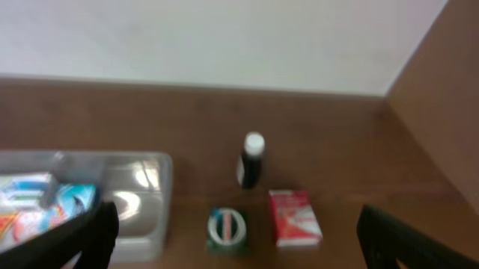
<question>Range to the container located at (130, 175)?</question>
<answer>38 cm</answer>
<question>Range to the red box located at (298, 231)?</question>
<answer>37 cm</answer>
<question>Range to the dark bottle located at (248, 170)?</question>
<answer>41 cm</answer>
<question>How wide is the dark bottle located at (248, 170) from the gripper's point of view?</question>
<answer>4 cm</answer>
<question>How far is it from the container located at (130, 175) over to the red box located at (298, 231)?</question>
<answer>28 cm</answer>
